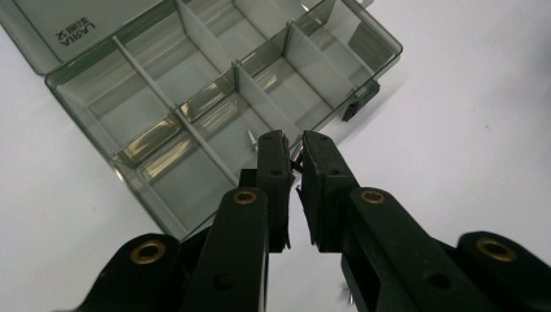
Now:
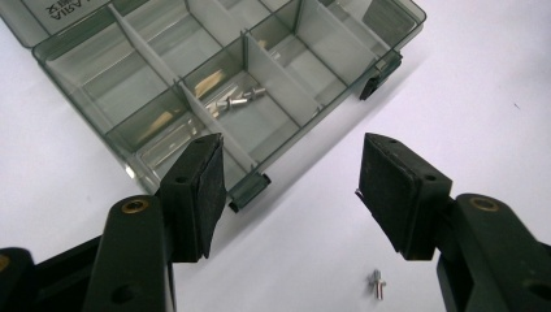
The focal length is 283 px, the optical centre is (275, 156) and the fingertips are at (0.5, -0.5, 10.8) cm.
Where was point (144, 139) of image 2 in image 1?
[145, 156]
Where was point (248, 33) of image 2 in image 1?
[239, 64]
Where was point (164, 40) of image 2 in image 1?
[164, 61]
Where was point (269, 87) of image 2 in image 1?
[258, 109]
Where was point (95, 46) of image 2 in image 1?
[100, 69]
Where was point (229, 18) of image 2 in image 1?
[220, 47]
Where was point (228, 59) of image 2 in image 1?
[220, 84]
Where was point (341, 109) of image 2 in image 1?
[325, 130]
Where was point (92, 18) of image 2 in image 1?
[98, 50]
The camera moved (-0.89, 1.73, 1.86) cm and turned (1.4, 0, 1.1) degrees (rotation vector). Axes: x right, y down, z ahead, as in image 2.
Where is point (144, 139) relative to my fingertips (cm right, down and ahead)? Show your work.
Match in image 1: (145, 156)
Lens distortion: small
With the camera's turn undone = (145, 156) rotated by (-1.4, 0, -1.1) degrees = (145, 165)
Parallax in y = 165 - 139 = 26 px
Pixels from centre = 165 - 156 = 9 px
Depth = (focal length * move down - pixels from centre * move ahead) / parallax = (283 * 1.73 - 9 * 1.86) / 26 = (489.59 - 16.74) / 26 = 472.85 / 26 = 18.2 cm
Right of the camera = (x - centre x) * depth / focal length = (144 - 275) * 18.2 / 283 = -8.4 cm
Down from the camera = (y - centre y) * depth / focal length = (139 - 156) * 18.2 / 283 = -1.1 cm
Offset = (right, down, depth) - fingertips = (-8.4, -1.1, 18.2) - (0.5, -0.5, 10.8) = (-8.9, -0.6, 7.4) cm
Is that point where the fingertips would close? no
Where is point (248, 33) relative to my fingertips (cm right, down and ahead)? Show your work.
Match in image 1: (239, 64)
Lens distortion: small
With the camera's turn undone = (239, 64) rotated by (-1.4, 0, -1.1) degrees = (238, 72)
Parallax in y = 72 - 33 = 39 px
Pixels from centre = 72 - 156 = -84 px
Depth = (focal length * move down - pixels from centre * move ahead) / parallax = (283 * 1.73 - (-84) * 1.86) / 39 = (489.59 - (-156.24)) / 39 = 645.83 / 39 = 16.6 cm
Right of the camera = (x - centre x) * depth / focal length = (248 - 275) * 16.6 / 283 = -1.6 cm
Down from the camera = (y - centre y) * depth / focal length = (33 - 156) * 16.6 / 283 = -7.2 cm
Offset = (right, down, depth) - fingertips = (-1.6, -7.2, 16.6) - (0.5, -0.5, 10.8) = (-2.1, -6.7, 5.8) cm
Is that point where the fingertips would close? no
